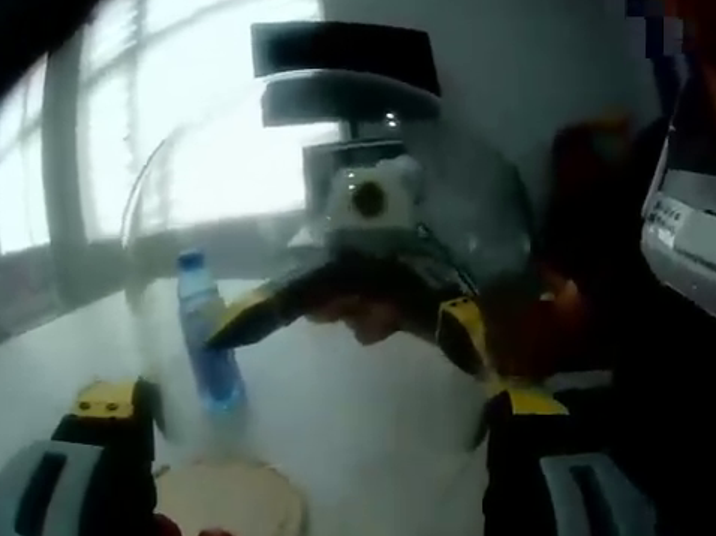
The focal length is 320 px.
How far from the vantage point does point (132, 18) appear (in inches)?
44.83

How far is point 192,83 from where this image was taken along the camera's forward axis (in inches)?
48.07

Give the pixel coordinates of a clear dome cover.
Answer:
(330, 244)

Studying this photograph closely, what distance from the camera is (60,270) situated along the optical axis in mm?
1629

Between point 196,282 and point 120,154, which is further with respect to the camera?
point 120,154

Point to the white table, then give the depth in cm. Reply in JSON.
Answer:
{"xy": [390, 499], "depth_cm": 22.8}

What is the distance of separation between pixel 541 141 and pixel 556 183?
176 mm

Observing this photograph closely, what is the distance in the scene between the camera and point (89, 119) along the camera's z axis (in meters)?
1.335

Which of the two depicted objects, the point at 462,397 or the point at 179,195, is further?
the point at 179,195

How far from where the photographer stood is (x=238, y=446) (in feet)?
0.982

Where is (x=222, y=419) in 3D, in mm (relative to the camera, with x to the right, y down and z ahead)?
(-166, 198, 344)

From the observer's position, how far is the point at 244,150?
125.9cm

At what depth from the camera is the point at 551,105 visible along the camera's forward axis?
3.272 ft

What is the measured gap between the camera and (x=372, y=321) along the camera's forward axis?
0.267m

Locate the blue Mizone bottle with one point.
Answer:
(202, 349)

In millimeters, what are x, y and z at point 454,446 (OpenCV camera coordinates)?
(106, 187, 283)

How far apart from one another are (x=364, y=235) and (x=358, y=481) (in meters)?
0.231

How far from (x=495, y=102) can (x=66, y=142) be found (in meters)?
2.651

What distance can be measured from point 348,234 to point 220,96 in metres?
1.385

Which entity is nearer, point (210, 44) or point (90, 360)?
point (90, 360)
